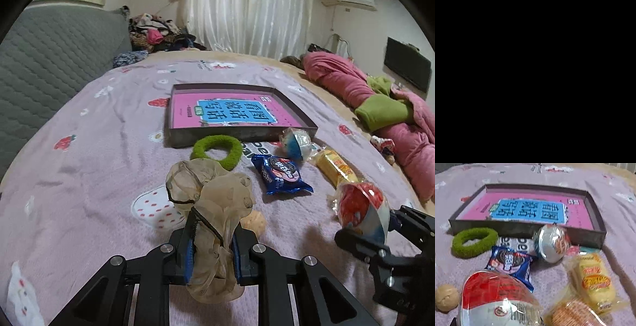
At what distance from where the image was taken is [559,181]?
59.1 centimetres

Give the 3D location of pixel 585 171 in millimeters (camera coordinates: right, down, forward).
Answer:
(285, -403, 845)

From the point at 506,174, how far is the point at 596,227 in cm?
48.3

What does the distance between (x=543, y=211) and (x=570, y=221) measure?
69 millimetres

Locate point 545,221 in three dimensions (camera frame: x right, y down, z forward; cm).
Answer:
(2.1, -5.1, 36.4)

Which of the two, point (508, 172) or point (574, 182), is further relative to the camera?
point (508, 172)

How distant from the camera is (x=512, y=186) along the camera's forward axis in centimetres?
48.9

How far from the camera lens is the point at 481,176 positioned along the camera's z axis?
2.151ft

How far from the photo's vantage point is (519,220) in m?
0.36

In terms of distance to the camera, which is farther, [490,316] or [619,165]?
[619,165]

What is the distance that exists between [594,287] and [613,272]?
0.09 m

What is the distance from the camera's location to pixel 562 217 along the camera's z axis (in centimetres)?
38.5

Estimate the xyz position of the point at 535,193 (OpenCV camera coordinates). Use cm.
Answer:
(0.7, -15.3, 49.0)

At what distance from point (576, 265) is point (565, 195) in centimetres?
32.4

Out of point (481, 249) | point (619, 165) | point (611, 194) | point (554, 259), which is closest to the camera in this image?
point (554, 259)

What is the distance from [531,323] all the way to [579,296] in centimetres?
12.0

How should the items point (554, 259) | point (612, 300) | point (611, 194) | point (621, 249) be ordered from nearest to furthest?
1. point (612, 300)
2. point (554, 259)
3. point (621, 249)
4. point (611, 194)

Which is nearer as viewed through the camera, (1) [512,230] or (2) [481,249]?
(2) [481,249]

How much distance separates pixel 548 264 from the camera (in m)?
0.25

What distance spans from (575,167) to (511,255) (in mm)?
964

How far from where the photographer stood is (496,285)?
88mm

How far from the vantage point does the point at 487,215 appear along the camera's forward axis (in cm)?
38.1

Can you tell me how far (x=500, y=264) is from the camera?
0.21 m
